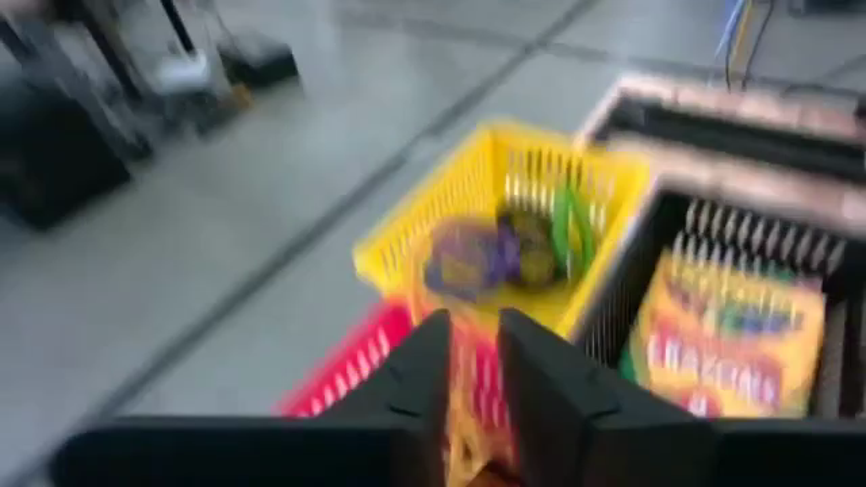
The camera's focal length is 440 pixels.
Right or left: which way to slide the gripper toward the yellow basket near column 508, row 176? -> right
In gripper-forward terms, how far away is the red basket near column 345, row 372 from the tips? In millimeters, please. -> 69 millimeters
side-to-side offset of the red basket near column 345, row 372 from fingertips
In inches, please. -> 2 inches to the left
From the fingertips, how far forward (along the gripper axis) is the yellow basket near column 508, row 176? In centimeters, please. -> 22 centimeters
